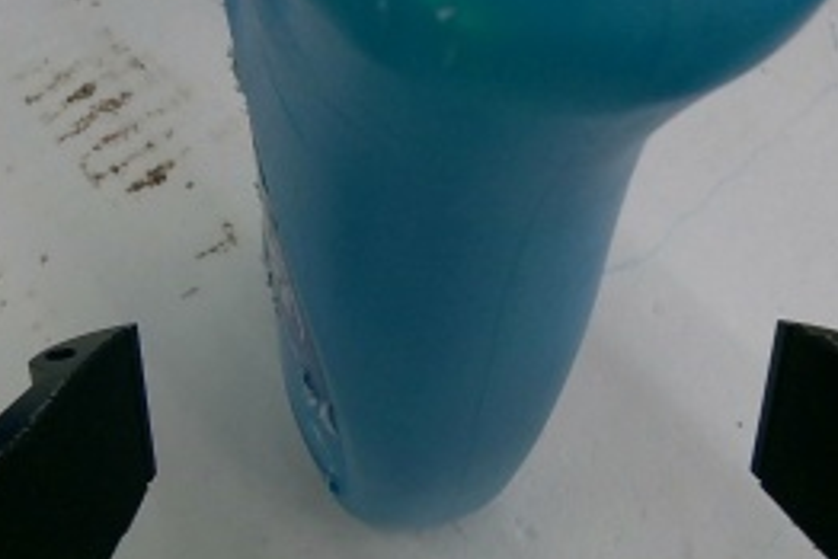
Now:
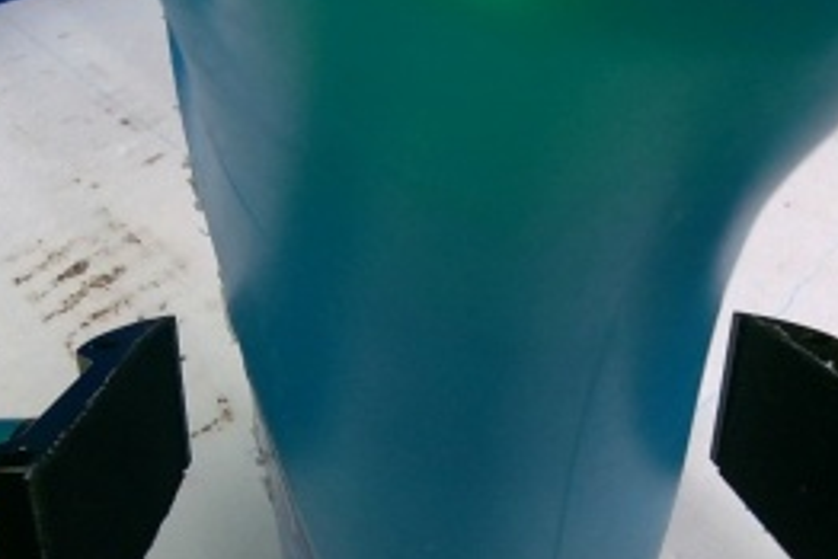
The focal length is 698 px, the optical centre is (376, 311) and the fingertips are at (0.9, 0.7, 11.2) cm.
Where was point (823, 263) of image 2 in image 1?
[784, 131]
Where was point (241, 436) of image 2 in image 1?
[244, 258]
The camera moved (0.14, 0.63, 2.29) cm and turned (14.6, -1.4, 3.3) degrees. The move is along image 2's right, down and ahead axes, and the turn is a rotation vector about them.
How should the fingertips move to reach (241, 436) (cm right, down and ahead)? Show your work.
In image 1: (244, 258)
Lens distortion: small
With the camera's turn undone = (244, 258) rotated by (-14.6, 1.4, -3.3) degrees = (262, 444)
Shift in x = 262 - 241 = 21 px
Pixels from centre = 262 - 376 = -114 px
Depth = (focal length × move right - pixels from centre × move ahead) / shift = (698 × 0.14 - (-114) × 2.29) / 21 = (97.72 - (-261.06)) / 21 = 358.78 / 21 = 17.1 cm
Right of the camera = (x - centre x) × depth / focal length = (241 - 376) × 17.1 / 698 = -3.3 cm
Down from the camera = (y - centre y) × depth / focal length = (436 - 311) × 17.1 / 698 = 3.1 cm
Offset = (right, down, depth) - fingertips = (-3.3, 3.1, 17.1) - (0.9, 0.7, 11.2) = (-4.2, 2.4, 5.9) cm
Between the fingers? no
